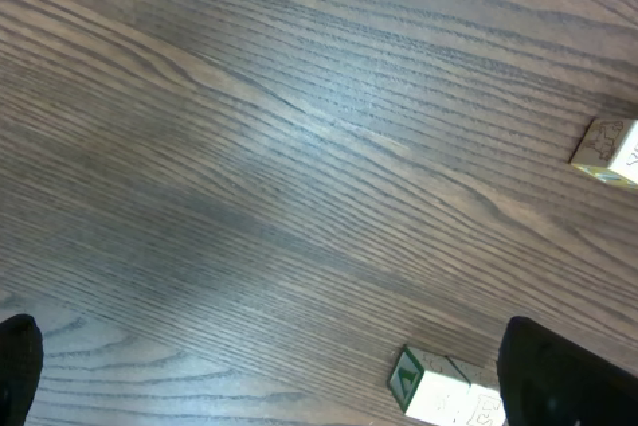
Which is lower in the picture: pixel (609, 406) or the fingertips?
Pixel (609, 406)

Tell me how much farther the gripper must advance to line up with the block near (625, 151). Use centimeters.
Roughly 15.1 cm

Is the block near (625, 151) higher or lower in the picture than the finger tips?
Higher

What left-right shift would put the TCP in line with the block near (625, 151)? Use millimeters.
199 mm to the right

